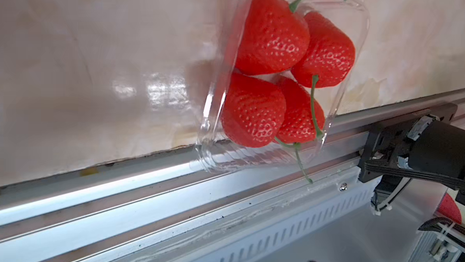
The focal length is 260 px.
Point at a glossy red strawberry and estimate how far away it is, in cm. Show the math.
Pixel: (252, 115)
Endpoints: (223, 104), (282, 121)
Apparent size = √((282 - 223)² + (121 - 104)²) = 61 px
Physical size ≈ 3.2 cm
Distance from the camera = focal length · physical size / apparent size = 260 · 3.2 / 61 = 13.6 cm
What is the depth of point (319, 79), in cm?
14.5
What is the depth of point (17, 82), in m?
0.108
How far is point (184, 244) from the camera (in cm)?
20.0
